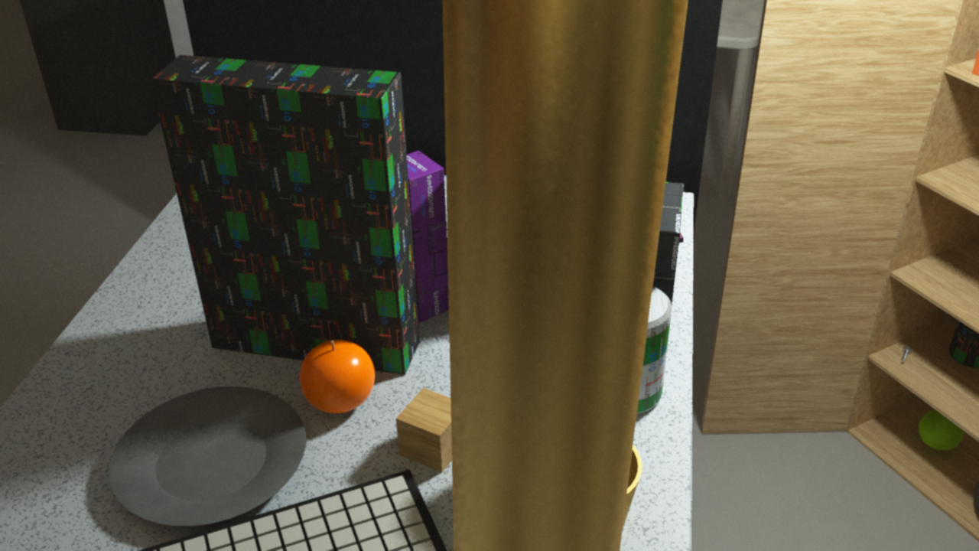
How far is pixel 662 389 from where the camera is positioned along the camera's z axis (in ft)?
3.161

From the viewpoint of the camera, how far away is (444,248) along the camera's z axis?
3.409 feet

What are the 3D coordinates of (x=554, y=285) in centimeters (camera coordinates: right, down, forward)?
(2.3, 0.3, 35.6)

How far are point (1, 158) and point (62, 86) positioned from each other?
27.5 centimetres

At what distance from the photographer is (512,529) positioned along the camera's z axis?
0.435 metres

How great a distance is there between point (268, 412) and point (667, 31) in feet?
2.335

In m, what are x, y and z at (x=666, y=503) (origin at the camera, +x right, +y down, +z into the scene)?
(0.153, 0.197, 0.860)

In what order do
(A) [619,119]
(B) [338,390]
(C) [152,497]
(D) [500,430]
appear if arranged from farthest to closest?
(B) [338,390]
(C) [152,497]
(D) [500,430]
(A) [619,119]

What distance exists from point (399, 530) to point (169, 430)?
260 millimetres

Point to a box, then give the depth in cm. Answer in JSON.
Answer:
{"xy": [294, 204], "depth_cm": 90.8}

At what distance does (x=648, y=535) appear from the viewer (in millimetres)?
832

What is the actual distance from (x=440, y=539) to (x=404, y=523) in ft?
0.108

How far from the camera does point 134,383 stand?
39.27 inches

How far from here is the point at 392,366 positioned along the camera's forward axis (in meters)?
0.998

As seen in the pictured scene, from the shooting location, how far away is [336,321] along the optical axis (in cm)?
97.9

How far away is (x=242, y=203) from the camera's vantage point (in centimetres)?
92.1

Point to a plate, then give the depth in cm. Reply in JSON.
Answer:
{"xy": [207, 456], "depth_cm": 90.8}

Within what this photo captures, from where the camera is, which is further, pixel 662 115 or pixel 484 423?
pixel 484 423

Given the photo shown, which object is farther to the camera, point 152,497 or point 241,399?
point 241,399
